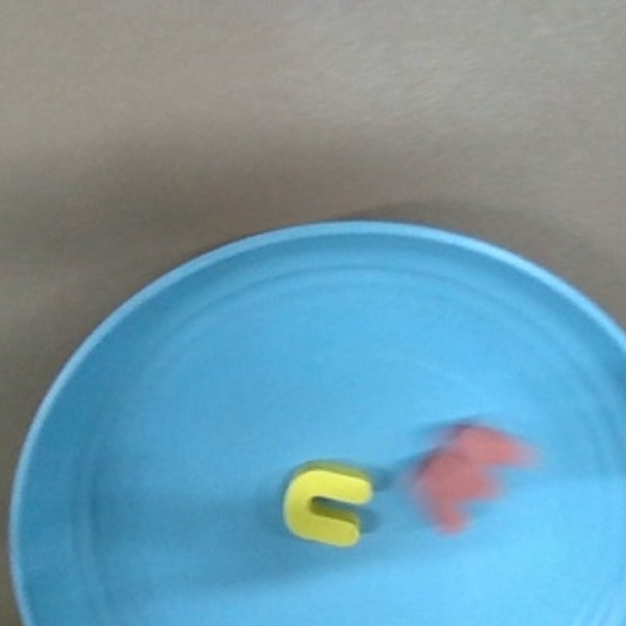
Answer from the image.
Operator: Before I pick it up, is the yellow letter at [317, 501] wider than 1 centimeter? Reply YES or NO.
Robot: YES.
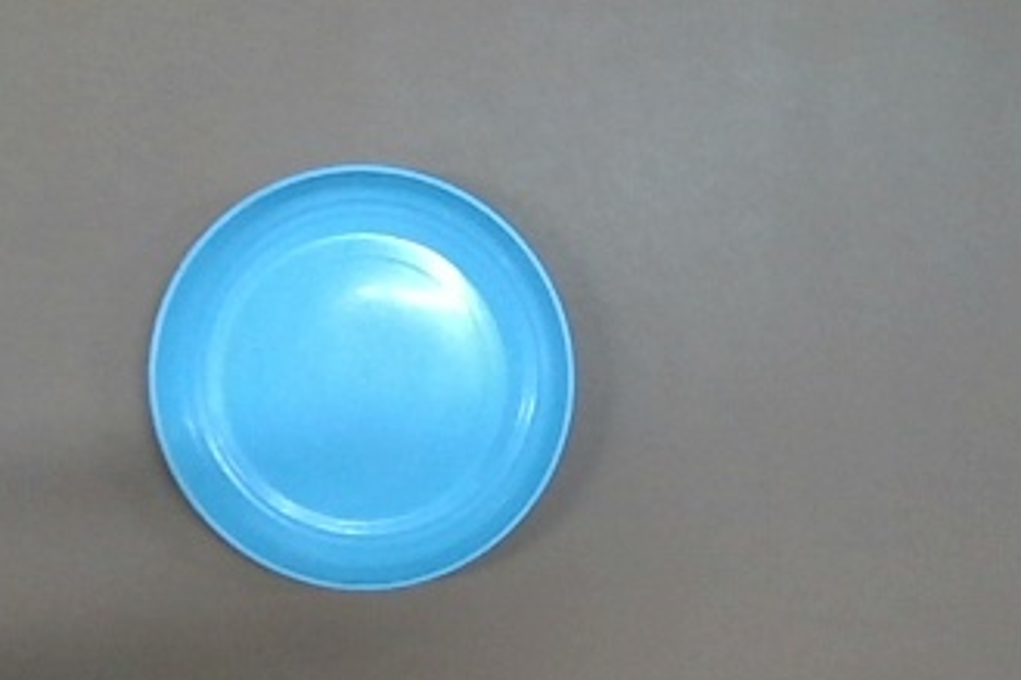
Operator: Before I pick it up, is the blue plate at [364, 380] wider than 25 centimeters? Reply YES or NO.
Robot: NO.
